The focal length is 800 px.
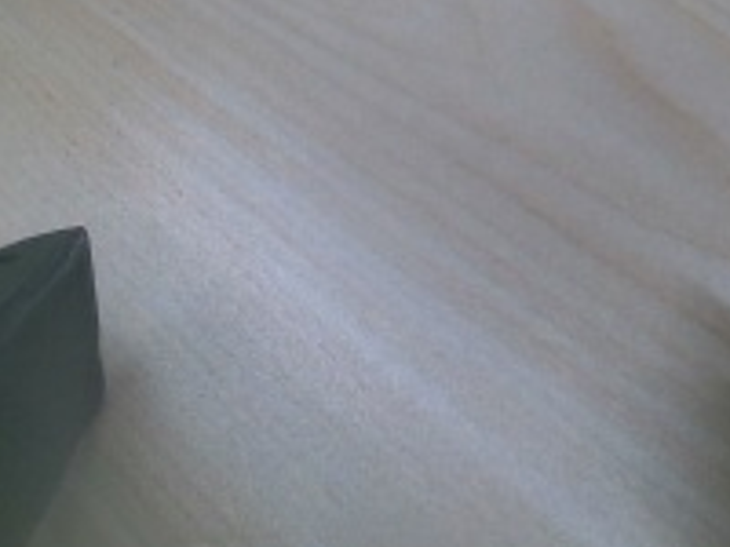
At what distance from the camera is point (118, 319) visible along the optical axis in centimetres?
13.8

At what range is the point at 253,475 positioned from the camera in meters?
0.12

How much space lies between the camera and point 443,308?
0.14 metres

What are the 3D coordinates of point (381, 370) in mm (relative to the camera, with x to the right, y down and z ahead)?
(3, 16, 131)

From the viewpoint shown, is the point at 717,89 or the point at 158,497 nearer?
the point at 158,497

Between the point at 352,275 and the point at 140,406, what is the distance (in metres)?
0.04

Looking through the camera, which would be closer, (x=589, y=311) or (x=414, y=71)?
(x=589, y=311)

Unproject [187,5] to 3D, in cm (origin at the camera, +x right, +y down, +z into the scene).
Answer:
(-3.8, -5.8, 16.7)

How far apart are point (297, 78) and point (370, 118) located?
1.8cm

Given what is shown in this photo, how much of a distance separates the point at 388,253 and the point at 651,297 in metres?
0.04

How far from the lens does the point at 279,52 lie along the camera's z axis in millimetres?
160

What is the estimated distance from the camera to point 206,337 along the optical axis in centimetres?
13.5

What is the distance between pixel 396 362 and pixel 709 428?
0.05 m

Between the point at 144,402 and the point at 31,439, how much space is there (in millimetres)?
49

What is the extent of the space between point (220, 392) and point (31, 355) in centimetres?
5.2

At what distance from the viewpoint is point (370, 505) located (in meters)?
0.12

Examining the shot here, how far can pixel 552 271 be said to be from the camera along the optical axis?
0.448 feet

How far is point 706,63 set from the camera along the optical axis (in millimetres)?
153

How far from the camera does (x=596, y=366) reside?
12.9 centimetres

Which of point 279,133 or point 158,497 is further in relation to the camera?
point 279,133

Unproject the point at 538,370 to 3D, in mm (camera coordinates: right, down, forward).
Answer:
(28, 15, 130)
